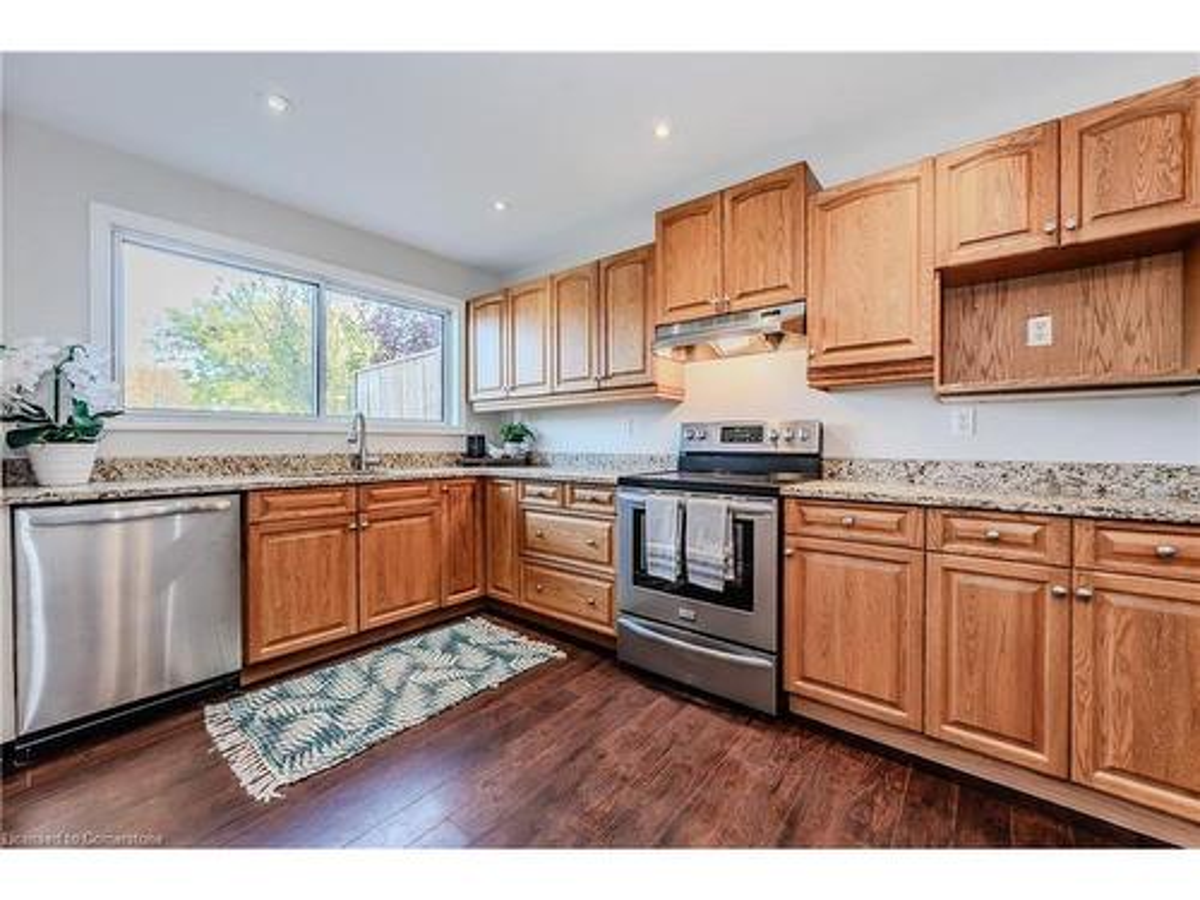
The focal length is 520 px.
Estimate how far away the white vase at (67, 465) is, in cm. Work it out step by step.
Edges: (26, 452), (97, 452)
True size ~ 27.9 cm
Apparent size = 97 - 26 = 71 px
Distance from the camera = focal length * true size / apparent size = 520 * 27.9 / 71 = 204.3 cm
